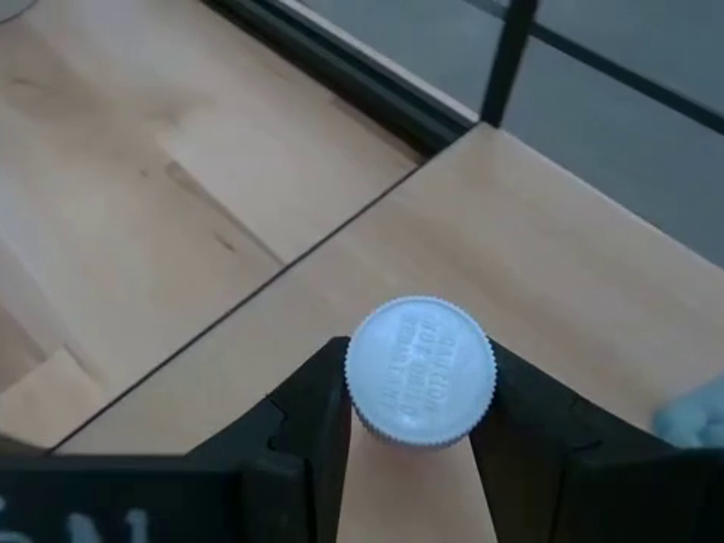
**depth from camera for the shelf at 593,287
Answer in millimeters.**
167mm from the camera.

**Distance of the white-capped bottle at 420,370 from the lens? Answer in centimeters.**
I'd estimate 8.4cm.

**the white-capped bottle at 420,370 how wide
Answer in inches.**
1.0in, roughly.

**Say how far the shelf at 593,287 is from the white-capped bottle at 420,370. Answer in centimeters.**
They're about 11.0cm apart.

